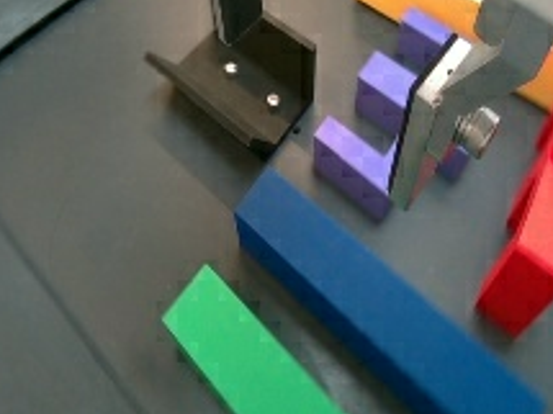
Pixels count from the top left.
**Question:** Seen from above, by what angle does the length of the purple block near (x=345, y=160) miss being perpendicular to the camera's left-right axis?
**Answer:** Around 53°.

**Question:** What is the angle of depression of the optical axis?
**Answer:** Around 59°.

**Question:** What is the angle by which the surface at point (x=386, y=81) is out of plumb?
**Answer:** Around 89°.

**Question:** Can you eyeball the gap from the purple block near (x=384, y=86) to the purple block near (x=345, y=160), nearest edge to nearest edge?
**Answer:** Around 4 cm.

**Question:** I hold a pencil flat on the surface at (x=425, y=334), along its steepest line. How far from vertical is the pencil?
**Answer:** Around 90°.

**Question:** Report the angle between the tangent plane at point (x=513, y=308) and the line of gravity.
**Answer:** Around 0°.

